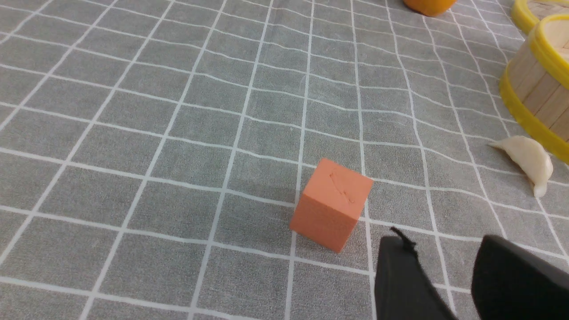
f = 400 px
Could you check which is nearer to the camera, the steamer at 540,84 or the orange cube at 333,206? Answer in a sentence.
The nearer to the camera, of the steamer at 540,84 and the orange cube at 333,206, is the orange cube.
How far is the white dumpling at 529,161 from where the picture was taken? [metres] Answer in a sentence.
Looking through the camera, the white dumpling at 529,161 is about 0.341 m away.
Given 0.85 m, is pixel 479,19 nearer the camera than that?
yes
How far is pixel 254,154 from me, looking through this camera? [metres] Answer in a sentence.
In this image, the depth of pixel 254,154 is roughly 0.292 m.
Find the distance between pixel 220,83 and the camera. [metres] Tell me briefly.
The distance between the lens and pixel 220,83 is 0.339 m.
Need to know the nearer one: pixel 515,48 or pixel 388,209. Answer in a sentence.
Between pixel 515,48 and pixel 388,209, the one closer to the camera is pixel 388,209.
How far from the camera would you say pixel 497,20 is? [metres] Answer in a sentence.
From where the picture was taken, pixel 497,20 is about 0.574 m away.
